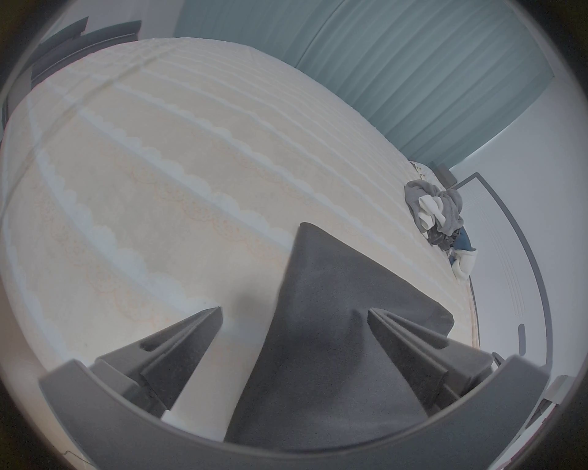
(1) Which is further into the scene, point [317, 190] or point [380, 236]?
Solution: point [380, 236]
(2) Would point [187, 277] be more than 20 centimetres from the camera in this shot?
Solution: nope
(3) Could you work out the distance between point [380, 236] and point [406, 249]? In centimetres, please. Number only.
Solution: 8.7
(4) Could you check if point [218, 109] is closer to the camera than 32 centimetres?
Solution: yep
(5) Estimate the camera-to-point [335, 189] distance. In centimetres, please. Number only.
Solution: 21.2
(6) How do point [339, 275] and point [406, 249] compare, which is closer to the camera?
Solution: point [339, 275]
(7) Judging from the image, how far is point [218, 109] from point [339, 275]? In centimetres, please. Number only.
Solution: 25.4
